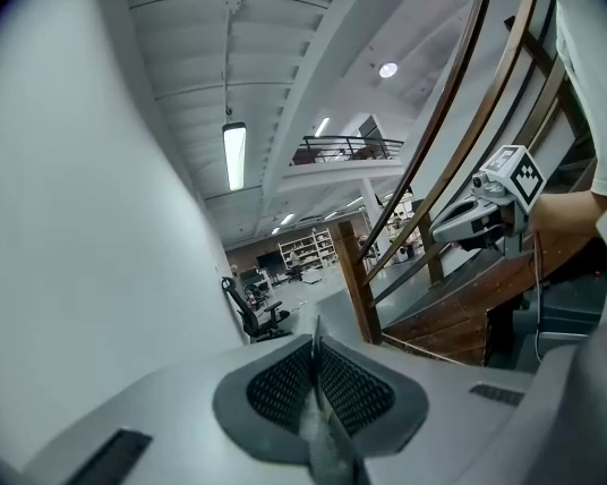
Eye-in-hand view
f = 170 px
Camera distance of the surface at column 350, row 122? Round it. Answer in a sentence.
Looking through the camera, the surface at column 350, row 122 is about 17 feet away.

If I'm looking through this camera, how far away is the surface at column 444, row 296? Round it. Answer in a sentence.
Relative to the camera, the surface at column 444, row 296 sits at a depth of 3 feet.

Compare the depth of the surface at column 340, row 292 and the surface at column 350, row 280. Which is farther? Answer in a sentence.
Of the surface at column 340, row 292 and the surface at column 350, row 280, the one farther from the camera is the surface at column 340, row 292.

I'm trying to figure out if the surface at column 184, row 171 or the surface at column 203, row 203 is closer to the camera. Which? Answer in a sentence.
Of the surface at column 184, row 171 and the surface at column 203, row 203, nearest the camera position is the surface at column 184, row 171.

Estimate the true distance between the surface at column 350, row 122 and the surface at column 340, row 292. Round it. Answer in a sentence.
As the crow flies, the surface at column 350, row 122 to the surface at column 340, row 292 is 18 feet.

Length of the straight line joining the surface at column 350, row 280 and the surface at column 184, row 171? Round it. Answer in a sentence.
distance from the surface at column 350, row 280 to the surface at column 184, row 171 is roughly 7 feet

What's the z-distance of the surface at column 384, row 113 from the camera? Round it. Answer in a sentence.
The range from the camera to the surface at column 384, row 113 is 16 feet.

